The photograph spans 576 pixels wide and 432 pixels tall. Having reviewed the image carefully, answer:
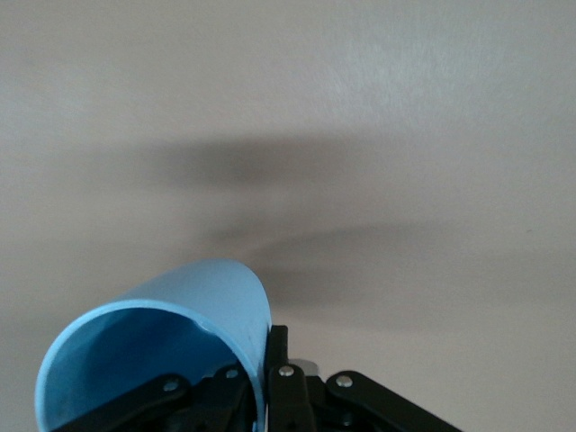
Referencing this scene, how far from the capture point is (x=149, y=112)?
21.7cm

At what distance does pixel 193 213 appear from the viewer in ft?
0.763

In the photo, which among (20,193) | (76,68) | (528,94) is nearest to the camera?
(528,94)

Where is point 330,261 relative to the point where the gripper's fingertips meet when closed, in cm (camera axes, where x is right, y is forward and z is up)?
(3.8, 6.7, 3.1)

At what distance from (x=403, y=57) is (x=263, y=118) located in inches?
3.40

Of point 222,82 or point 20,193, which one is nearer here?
point 222,82

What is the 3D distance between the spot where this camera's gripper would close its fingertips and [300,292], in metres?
0.078

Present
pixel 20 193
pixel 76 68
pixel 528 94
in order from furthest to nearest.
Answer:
pixel 20 193
pixel 76 68
pixel 528 94

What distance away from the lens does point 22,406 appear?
0.981 feet

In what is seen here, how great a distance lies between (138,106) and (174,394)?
177 millimetres

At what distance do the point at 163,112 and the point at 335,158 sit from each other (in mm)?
111

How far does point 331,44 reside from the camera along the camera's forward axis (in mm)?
195

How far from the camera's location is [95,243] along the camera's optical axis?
0.248m

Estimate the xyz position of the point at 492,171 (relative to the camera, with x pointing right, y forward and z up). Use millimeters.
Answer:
(119, 203, 27)

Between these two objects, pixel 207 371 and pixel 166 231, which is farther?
pixel 166 231

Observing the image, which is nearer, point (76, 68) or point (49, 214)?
point (76, 68)

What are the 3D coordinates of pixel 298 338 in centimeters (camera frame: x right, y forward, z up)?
(0.6, 25.0, -8.7)

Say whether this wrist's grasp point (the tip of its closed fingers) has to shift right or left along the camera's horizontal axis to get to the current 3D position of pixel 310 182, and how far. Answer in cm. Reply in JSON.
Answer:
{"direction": "right", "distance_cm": 2.3}

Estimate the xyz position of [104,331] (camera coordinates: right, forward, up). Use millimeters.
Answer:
(-77, 144, -48)

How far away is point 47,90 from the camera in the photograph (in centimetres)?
22.1

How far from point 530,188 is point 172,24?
0.758 ft

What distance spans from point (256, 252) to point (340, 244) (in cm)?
5.7

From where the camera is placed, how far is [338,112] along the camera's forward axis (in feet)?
0.671

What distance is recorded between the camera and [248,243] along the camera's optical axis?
0.234 meters

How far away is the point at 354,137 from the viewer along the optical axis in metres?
0.207

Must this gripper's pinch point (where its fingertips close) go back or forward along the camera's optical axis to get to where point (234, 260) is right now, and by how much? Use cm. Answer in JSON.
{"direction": "forward", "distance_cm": 5.4}

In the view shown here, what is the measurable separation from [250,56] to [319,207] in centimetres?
9.9
